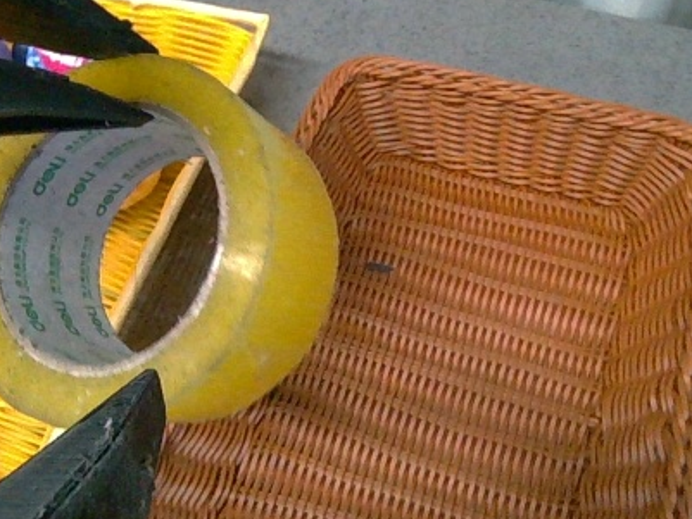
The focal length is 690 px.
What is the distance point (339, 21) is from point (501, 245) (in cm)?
24.4

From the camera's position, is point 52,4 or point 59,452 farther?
point 52,4

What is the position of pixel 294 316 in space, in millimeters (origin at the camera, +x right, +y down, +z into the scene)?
(-15, 16, 198)

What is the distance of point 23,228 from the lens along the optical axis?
0.226 metres

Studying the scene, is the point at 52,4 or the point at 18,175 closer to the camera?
the point at 52,4

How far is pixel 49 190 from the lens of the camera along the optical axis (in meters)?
0.232

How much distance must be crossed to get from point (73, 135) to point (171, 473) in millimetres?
176

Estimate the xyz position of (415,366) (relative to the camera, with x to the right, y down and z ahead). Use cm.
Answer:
(3.8, 5.9, 37.9)

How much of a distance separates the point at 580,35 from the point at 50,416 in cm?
46.8

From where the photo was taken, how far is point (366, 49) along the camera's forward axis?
0.523 metres

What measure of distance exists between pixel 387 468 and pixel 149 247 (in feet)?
0.561

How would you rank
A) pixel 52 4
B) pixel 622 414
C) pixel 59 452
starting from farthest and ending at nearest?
pixel 622 414, pixel 52 4, pixel 59 452

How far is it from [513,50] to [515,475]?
12.47 inches

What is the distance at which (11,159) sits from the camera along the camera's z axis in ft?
0.723

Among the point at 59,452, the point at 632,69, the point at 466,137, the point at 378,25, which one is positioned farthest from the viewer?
the point at 378,25

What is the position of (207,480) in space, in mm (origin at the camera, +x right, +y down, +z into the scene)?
(-68, 110, 349)

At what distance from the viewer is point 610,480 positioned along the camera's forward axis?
0.327 meters

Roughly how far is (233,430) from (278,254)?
0.198 metres

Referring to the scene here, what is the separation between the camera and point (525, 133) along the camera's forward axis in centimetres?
41.0

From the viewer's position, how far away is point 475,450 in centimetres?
35.5

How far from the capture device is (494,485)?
0.346 metres

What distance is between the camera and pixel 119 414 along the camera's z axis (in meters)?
0.086

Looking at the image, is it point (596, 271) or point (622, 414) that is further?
point (596, 271)
